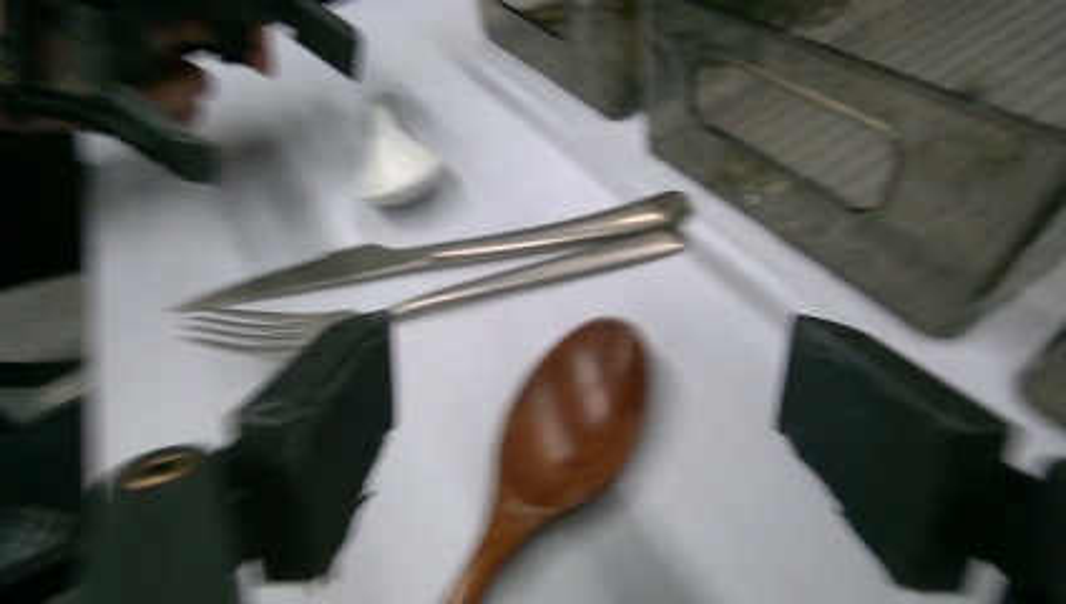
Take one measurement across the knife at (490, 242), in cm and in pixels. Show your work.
True size ≈ 21.7 cm
Endpoints: (210, 292), (688, 208)
Apparent size = sqrt((688 - 210)^2 + (292 - 208)^2) = 485 px
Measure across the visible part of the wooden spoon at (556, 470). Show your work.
True size ≈ 3.2 cm
Endpoints: (503, 450), (601, 487)
Apparent size = sqrt((601 - 503)^2 + (487 - 450)^2) = 105 px
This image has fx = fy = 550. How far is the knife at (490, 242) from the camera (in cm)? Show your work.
Distance from the camera = focal length * true size / apparent size = 550 * 21.7 / 485 = 24.6 cm
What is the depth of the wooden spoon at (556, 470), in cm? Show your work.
Distance from the camera = focal length * true size / apparent size = 550 * 3.2 / 105 = 16.8 cm
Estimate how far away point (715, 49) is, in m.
0.187
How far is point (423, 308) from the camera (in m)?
0.220
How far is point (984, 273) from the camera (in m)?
0.152
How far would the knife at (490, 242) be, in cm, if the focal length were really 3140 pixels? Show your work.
Distance from the camera = focal length * true size / apparent size = 3140 * 21.7 / 485 = 140.5 cm
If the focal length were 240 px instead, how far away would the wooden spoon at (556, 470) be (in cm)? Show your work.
Distance from the camera = focal length * true size / apparent size = 240 * 3.2 / 105 = 7.3 cm
